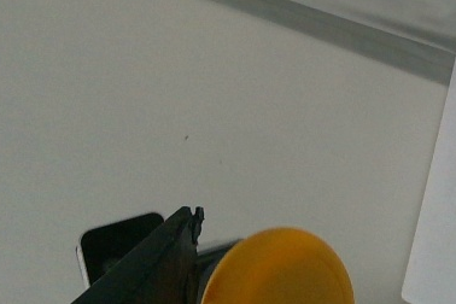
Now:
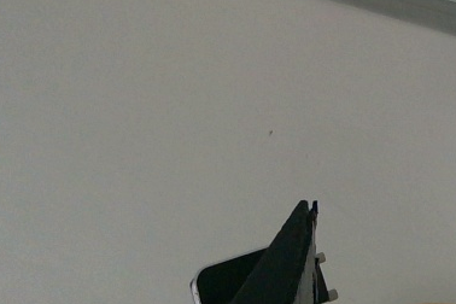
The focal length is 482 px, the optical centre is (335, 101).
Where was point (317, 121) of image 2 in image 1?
[235, 127]
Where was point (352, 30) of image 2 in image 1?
[274, 44]
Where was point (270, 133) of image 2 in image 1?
[188, 136]
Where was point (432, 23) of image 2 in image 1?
[348, 43]
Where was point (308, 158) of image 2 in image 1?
[223, 162]
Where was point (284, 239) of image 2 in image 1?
on the gripper
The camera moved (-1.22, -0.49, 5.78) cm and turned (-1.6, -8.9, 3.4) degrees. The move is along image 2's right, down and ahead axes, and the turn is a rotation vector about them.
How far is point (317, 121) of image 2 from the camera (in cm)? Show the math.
Same point in image 1: (235, 127)
Lens distortion: small
Without the rotation = (235, 127) rotated by (1.6, 8.9, -3.4) degrees = (313, 117)
Shift in x = 313 − 317 = -4 px, too small to triangulate
Depth ≈ 79.8 cm
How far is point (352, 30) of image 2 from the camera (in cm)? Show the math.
Same point in image 1: (274, 44)
Lens distortion: small
Without the rotation = (274, 44) rotated by (1.6, 8.9, -3.4) degrees = (345, 32)
Shift in x = 345 − 352 = -7 px, too small to triangulate
Depth ≈ 82.3 cm
